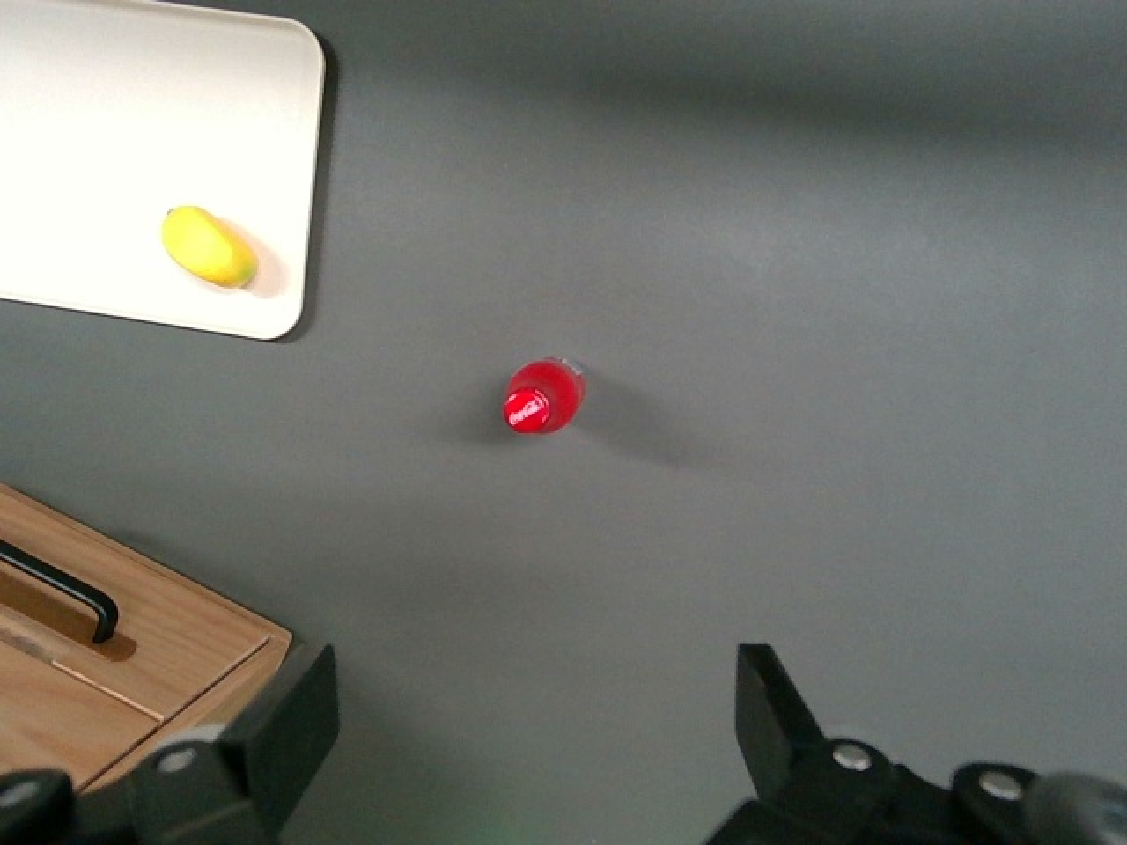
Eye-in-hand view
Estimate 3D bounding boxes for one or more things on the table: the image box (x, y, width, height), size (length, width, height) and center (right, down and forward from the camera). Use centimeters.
red coca-cola bottle: [504, 357, 82, 78]; [4.5, 4.3, 17.8]; [-0.9, -2.4, 50.0] cm

